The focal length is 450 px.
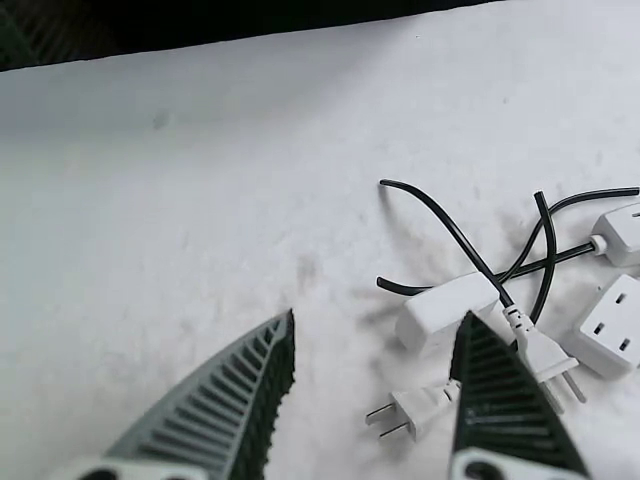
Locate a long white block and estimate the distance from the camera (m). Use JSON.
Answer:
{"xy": [445, 311], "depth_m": 0.194}

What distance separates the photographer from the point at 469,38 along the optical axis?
1.080 feet

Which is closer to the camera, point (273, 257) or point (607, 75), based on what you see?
point (273, 257)

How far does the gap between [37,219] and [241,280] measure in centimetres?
13.8

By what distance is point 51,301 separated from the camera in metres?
0.247

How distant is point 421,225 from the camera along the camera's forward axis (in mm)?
252

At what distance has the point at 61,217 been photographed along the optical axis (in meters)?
0.277

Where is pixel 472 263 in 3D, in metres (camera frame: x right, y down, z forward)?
(0.084, 0.015, 0.237)

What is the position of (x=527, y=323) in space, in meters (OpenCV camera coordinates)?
(0.097, 0.040, 0.205)

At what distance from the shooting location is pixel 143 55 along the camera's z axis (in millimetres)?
356

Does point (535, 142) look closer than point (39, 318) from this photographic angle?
No

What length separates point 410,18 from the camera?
1.141ft

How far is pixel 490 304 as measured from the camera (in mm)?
202

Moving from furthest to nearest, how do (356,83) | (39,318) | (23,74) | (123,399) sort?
(23,74) > (356,83) > (39,318) > (123,399)

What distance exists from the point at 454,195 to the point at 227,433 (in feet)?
0.684

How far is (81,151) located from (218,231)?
0.399 ft

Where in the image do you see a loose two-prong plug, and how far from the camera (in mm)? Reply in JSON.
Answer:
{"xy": [411, 407], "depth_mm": 195}

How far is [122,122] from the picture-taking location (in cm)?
31.6

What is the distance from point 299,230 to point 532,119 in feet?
0.535
